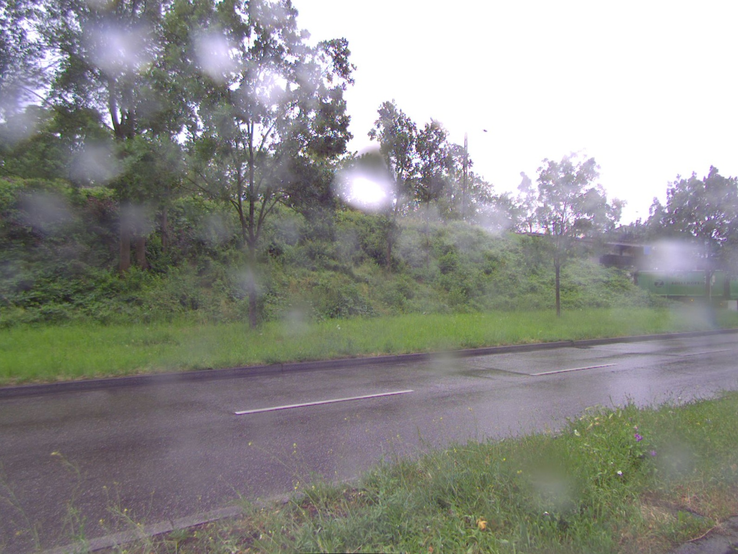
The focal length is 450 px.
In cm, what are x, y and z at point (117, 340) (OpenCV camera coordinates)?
(-616, 150, 1087)

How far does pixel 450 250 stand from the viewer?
28447 mm

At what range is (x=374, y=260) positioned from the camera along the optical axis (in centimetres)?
2355

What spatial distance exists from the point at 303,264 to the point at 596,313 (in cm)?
1465

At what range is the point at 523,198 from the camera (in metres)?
21.8

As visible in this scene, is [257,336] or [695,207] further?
[695,207]

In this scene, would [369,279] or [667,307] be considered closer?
[369,279]

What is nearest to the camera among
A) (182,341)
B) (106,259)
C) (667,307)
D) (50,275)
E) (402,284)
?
(182,341)

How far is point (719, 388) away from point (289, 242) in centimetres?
1841

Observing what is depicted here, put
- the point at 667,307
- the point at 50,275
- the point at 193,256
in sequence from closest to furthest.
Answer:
the point at 50,275, the point at 193,256, the point at 667,307

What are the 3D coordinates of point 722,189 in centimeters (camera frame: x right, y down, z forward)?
(2115, -505, 2813)

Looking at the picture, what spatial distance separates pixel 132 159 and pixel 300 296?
27.8 ft

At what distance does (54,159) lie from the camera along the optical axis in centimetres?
3679

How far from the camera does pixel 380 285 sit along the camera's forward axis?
21819 millimetres

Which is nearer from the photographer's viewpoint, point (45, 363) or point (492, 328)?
point (45, 363)

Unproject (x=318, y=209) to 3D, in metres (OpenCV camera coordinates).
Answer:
(-1.41, -1.81, 12.64)

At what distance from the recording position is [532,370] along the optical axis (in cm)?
919

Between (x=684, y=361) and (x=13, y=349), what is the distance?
14498mm

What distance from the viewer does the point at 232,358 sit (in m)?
9.26

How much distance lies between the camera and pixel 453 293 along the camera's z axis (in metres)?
22.5

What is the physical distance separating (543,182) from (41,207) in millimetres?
21268

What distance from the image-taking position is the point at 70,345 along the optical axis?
979 centimetres

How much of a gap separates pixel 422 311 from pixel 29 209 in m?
16.4
